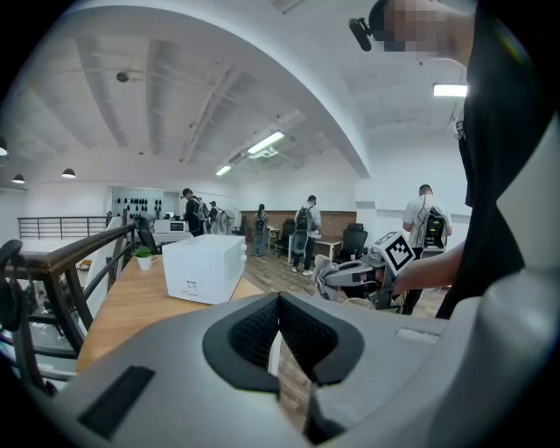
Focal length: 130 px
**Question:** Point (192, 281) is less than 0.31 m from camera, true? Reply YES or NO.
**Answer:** NO.

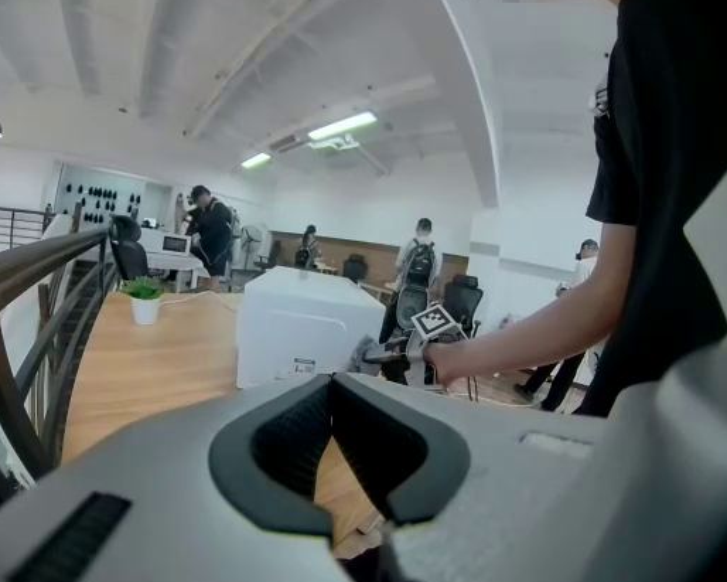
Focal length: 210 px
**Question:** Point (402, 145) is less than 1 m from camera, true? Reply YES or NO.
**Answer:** NO.

